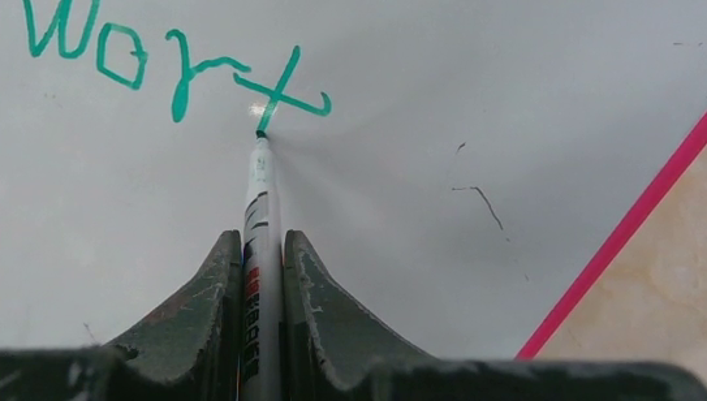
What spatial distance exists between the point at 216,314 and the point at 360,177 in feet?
0.36

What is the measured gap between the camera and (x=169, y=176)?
200 mm

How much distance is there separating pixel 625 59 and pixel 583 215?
0.05 meters

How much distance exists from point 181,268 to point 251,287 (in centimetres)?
13.6

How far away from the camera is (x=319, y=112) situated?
0.18m

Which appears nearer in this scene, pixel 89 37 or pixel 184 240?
pixel 89 37

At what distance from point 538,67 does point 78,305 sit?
0.21m

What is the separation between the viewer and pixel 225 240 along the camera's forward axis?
12.6 centimetres

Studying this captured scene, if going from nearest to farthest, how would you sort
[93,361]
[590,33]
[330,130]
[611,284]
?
[93,361]
[590,33]
[330,130]
[611,284]

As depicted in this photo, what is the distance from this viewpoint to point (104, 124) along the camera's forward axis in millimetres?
192

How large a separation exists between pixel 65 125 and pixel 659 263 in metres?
0.36

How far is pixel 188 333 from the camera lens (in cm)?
7.8

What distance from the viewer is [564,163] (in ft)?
0.59

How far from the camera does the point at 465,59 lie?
0.549 feet

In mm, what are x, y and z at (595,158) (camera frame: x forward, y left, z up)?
(180, -73, 13)

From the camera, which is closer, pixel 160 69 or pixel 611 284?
pixel 160 69

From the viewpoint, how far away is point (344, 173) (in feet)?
0.63

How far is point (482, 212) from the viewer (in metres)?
0.19

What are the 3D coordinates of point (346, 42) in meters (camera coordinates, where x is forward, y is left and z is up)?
(0.168, 0.002, 0.048)

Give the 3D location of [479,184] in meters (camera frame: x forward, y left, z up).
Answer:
(0.188, -0.040, 0.005)

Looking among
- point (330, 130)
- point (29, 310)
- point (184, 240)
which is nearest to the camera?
point (330, 130)

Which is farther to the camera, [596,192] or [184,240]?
[184,240]

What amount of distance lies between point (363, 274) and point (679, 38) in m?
0.12
